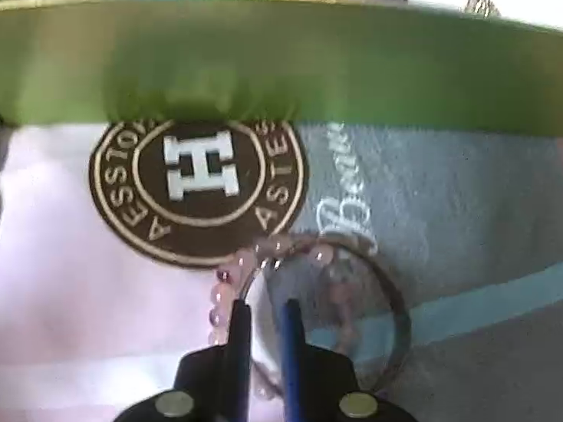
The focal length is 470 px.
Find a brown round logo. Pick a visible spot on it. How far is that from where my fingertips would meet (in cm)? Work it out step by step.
Where the fingertips would meet: pixel (261, 316), depth ≈ 13.1 cm
Brown round logo: pixel (187, 192), depth ≈ 17.4 cm
Forward = object depth - fingertip depth = 17.4 - 13.1 = 4.3 cm
Right of the fingertips ≈ -2.8 cm
Down from the fingertips ≈ -3.5 cm
Straight-line distance = sqrt(forward^2 + right^2 + down^2) = sqrt(4.3^2 + (-2.8)^2 + (-3.5)^2) = 6.2 cm
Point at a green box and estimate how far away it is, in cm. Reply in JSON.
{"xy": [77, 54], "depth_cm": 14.0}
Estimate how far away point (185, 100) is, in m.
0.172
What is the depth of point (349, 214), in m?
0.178
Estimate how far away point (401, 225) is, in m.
0.178
